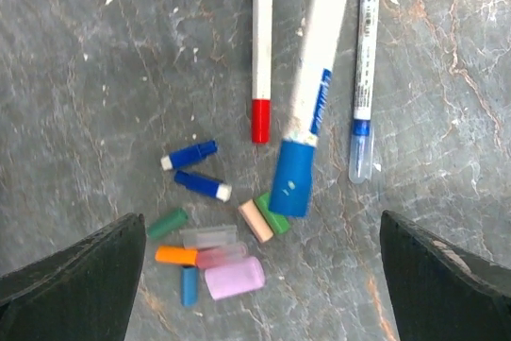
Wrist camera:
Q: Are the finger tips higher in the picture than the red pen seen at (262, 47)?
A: No.
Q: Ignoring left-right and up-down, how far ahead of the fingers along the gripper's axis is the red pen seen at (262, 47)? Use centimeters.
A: 15.8 cm in the pointing direction.
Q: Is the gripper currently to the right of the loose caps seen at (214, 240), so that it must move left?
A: Yes.
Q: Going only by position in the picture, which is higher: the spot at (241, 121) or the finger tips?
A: The spot at (241, 121) is higher in the picture.
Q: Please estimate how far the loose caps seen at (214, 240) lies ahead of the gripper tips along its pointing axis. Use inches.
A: Still 2.7 in.
